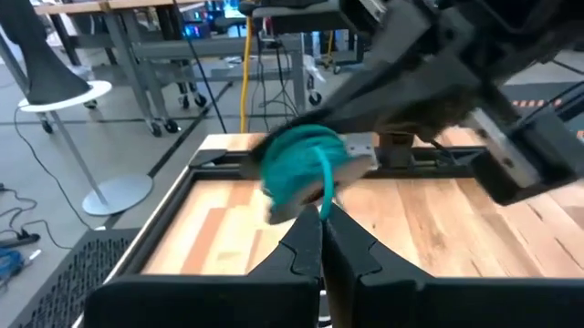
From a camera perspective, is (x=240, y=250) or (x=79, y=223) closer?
(x=240, y=250)

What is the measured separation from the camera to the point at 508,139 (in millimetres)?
157

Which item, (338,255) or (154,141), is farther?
(154,141)

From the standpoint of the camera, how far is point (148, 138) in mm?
2475

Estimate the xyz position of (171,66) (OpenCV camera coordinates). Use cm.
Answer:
(-102.1, -83.6, 243.4)

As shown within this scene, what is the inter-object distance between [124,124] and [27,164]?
0.789 m

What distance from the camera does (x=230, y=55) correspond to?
2030 millimetres

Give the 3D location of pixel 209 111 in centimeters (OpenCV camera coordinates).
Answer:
(-82.9, -54.0, 288.0)

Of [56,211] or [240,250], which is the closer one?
[240,250]

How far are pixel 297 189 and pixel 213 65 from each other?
263.8cm

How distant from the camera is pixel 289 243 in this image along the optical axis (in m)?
0.073

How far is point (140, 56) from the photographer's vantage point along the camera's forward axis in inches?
84.61

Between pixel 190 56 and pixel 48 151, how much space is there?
1471 millimetres

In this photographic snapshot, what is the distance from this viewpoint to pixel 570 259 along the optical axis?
0.355 m

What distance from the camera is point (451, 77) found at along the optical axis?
149 mm

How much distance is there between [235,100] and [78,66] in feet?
5.282

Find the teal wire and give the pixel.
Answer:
(301, 169)

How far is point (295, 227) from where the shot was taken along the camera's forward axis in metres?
0.084
